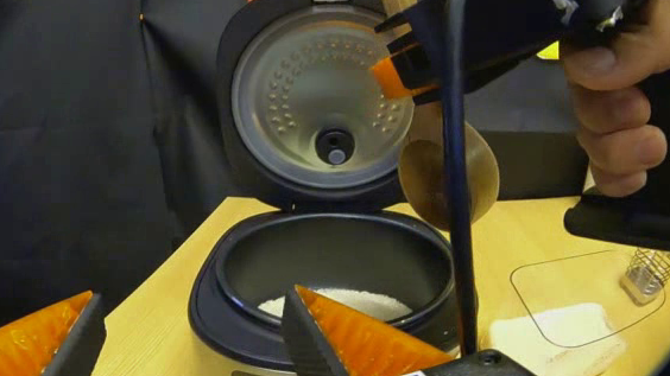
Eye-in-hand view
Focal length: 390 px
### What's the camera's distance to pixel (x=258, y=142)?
approx. 37.0 cm

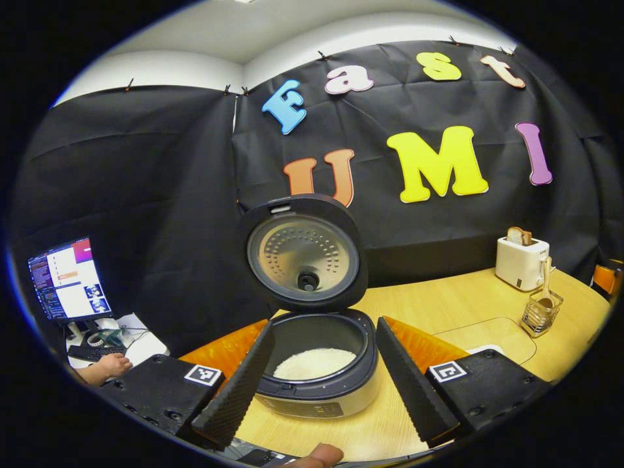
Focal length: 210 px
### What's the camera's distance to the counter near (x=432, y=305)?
approx. 50.2 cm

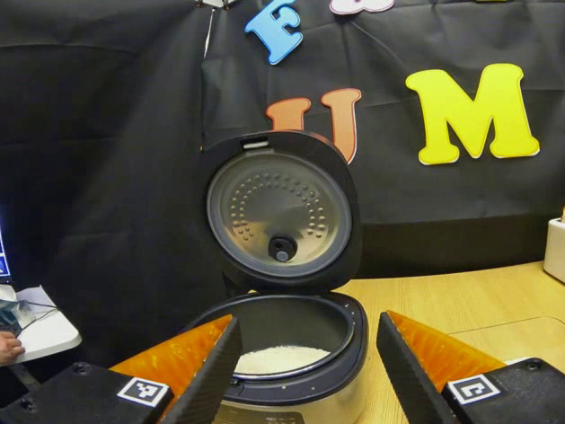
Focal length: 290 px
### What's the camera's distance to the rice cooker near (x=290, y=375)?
approx. 20.9 cm

